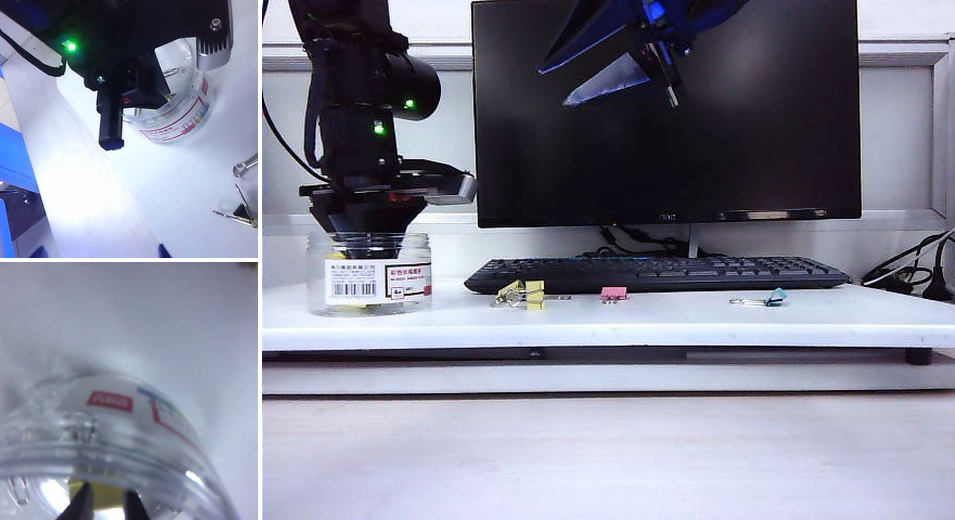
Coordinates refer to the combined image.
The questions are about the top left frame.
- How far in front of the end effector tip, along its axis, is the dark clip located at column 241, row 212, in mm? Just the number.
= 107
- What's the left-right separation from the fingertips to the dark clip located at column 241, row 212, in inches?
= 3.7 right
